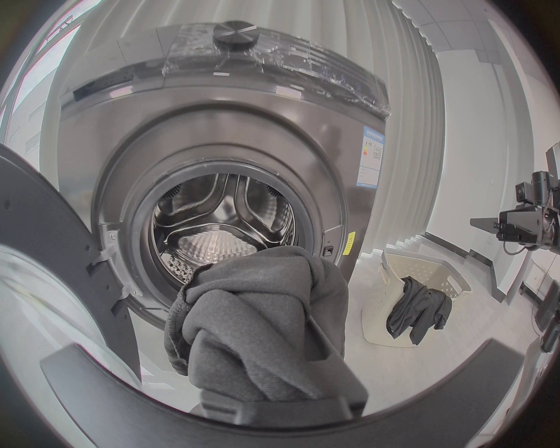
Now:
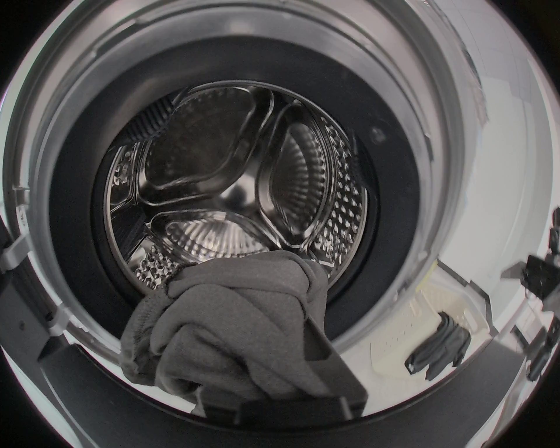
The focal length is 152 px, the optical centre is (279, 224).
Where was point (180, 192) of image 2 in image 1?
[185, 216]
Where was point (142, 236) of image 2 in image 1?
[163, 249]
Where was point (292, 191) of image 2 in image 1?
[266, 204]
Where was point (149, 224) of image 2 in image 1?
[165, 241]
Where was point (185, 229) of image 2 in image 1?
[192, 241]
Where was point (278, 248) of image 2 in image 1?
[262, 245]
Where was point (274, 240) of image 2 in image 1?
[258, 239]
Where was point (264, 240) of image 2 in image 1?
[250, 241]
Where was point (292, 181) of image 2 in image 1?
[262, 194]
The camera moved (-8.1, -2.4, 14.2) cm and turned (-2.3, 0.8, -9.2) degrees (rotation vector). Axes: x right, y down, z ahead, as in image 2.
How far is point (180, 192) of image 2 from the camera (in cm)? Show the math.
Match in image 1: (185, 216)
Lens distortion: too large to triangulate
Depth ~ 30.2 cm
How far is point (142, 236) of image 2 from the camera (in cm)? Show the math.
Match in image 1: (163, 249)
Lens distortion: too large to triangulate
Depth ~ 28.2 cm
